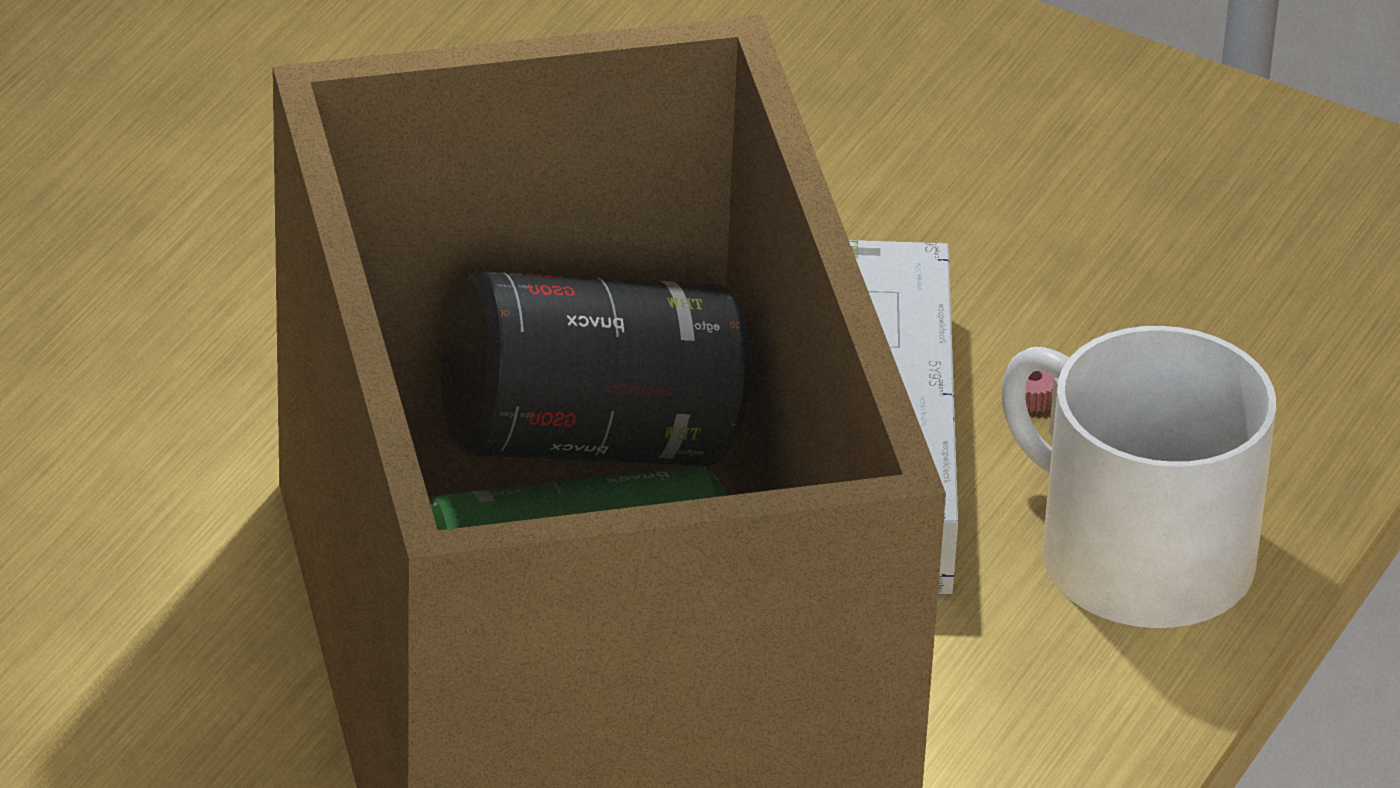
How far away from the viewer does the mug at x=1150, y=471 sit? Round it. Answer in a sentence.
Answer:
Seen from the camera, the mug at x=1150, y=471 lies at a depth of 2.4 m.
distance from camera to point x=1267, y=395? Round it. Answer in a sentence.
Answer:
The camera's distance to point x=1267, y=395 comes out to 2.4 m.
What's the camera depth reading for point x=1270, y=517? Round it. Answer in a sentence.
Answer:
Point x=1270, y=517 has a depth from the camera of 2.5 m.
Report the depth value at point x=4, y=57. Round it. Answer in a sentence.
Answer:
From where the picture was taken, point x=4, y=57 is about 2.7 m away.
How far from the mug at x=1150, y=471 is point x=409, y=479? Round it. Answer in a sentence.
Answer:
Point x=409, y=479 and the mug at x=1150, y=471 are 0.4 m apart.
distance from camera to point x=514, y=747? Round it. Answer in a sentence.
Answer:
The estimated depth of point x=514, y=747 from the camera is 2.2 m.
